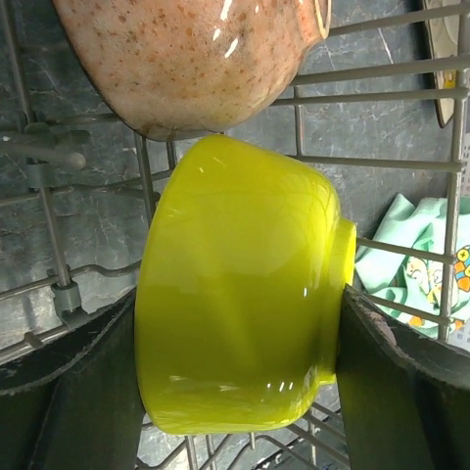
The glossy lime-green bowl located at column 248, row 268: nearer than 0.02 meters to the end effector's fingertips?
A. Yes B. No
B
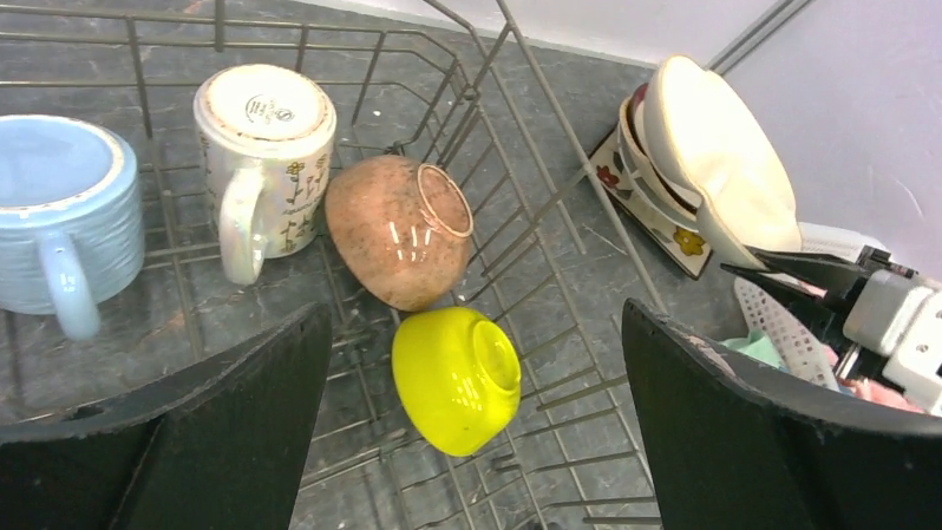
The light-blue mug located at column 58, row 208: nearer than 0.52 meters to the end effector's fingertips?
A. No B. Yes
B
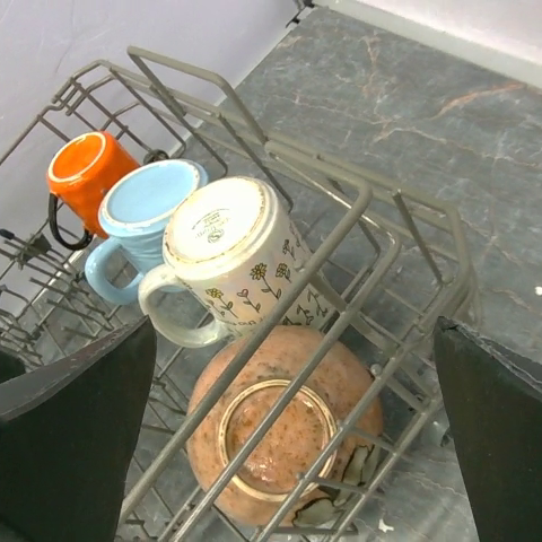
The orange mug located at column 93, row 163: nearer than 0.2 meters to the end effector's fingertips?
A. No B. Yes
A
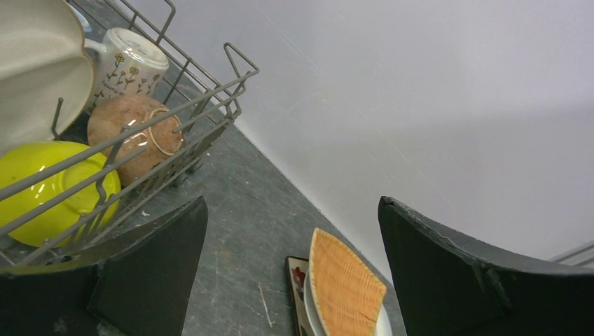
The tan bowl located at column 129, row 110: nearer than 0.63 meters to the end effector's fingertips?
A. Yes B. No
A
